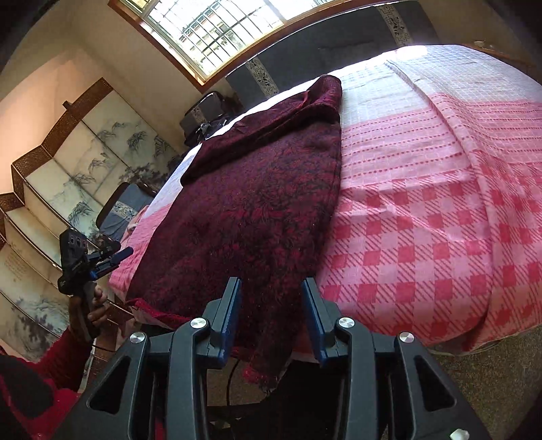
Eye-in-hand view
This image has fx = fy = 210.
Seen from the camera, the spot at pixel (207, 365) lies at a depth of 6.3 centimetres.
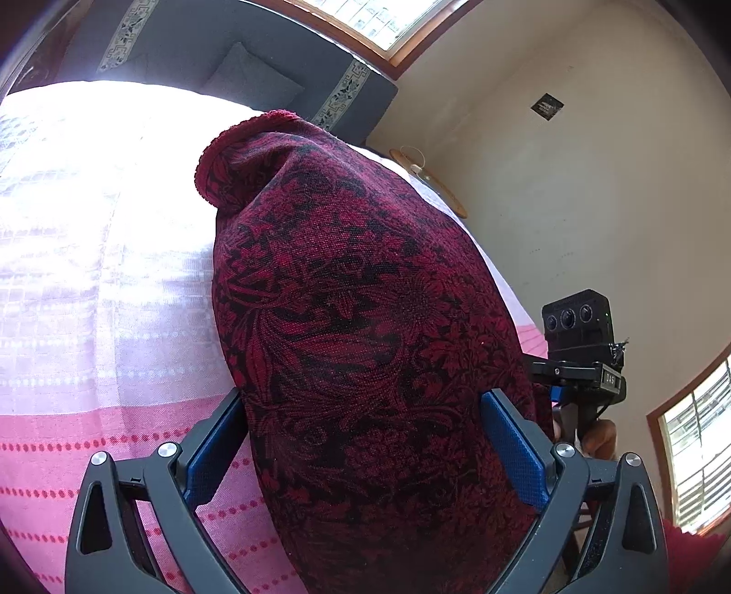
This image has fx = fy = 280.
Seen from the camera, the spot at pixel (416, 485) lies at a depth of 8.5 centimetres.
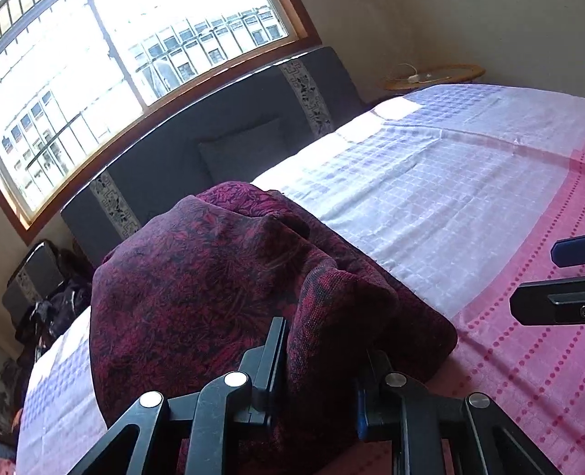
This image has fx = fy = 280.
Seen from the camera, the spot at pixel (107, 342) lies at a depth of 15.4 centimetres.
